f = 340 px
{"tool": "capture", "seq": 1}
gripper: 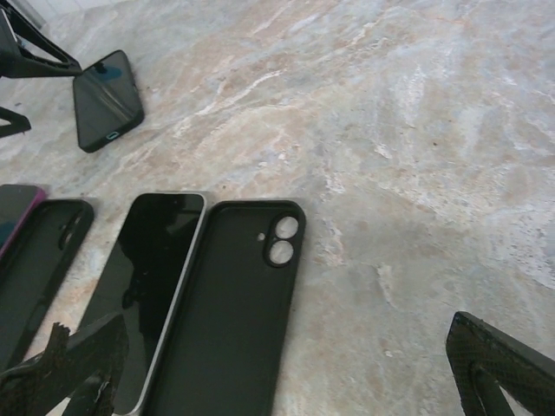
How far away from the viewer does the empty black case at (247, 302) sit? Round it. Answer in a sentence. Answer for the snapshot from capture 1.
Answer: The empty black case at (247, 302) sits about 20 centimeters away.
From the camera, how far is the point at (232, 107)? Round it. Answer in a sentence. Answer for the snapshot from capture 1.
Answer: The camera is 31 centimeters from the point at (232, 107).
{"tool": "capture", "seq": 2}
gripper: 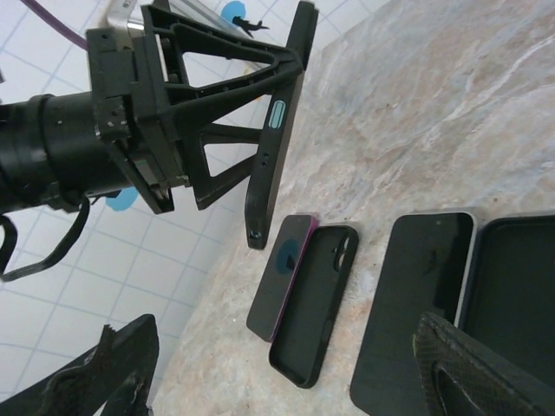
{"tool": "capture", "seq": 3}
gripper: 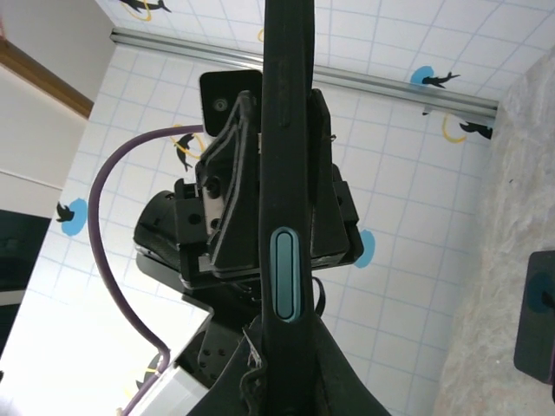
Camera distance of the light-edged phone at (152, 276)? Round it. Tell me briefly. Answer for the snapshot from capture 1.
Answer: 23 centimeters.
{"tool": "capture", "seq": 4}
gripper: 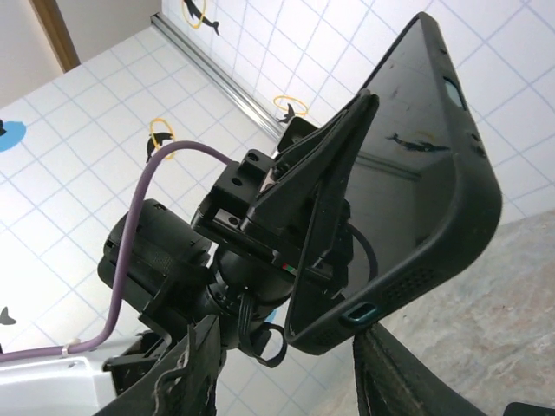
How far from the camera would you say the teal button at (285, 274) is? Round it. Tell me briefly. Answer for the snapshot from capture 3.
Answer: 7 centimeters from the camera.
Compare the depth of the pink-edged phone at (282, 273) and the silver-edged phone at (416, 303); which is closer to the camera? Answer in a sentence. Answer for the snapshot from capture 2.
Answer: That would be the silver-edged phone.
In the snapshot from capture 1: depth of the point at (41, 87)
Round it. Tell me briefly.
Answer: 46 centimeters or so.
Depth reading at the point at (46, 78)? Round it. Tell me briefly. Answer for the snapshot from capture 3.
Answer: About 186 centimeters.
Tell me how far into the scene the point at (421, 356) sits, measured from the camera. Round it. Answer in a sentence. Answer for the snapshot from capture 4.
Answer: I'd say 53 centimeters.
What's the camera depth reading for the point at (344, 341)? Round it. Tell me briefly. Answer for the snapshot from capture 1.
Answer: About 18 centimeters from the camera.
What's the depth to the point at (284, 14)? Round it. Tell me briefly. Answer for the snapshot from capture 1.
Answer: Maybe 36 centimeters.
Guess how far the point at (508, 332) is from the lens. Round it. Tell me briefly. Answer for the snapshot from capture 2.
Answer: Estimated at 18 centimeters.
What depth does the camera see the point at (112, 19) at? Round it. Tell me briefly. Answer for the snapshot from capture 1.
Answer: Approximately 50 centimeters.
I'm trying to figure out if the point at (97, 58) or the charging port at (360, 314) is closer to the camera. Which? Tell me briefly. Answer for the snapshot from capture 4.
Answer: The charging port at (360, 314), it seems.
